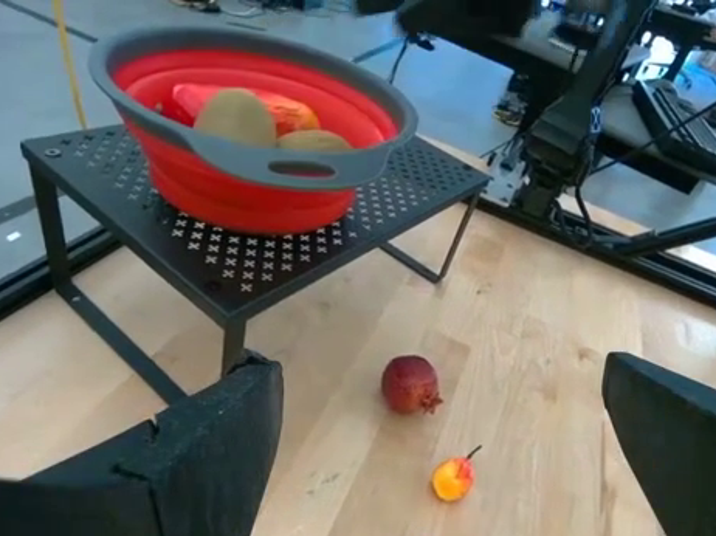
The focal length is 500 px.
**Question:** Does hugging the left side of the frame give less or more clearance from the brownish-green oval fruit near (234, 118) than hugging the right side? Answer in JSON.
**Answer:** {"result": "less"}

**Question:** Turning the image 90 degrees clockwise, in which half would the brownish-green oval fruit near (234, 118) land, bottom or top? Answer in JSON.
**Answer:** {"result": "top"}

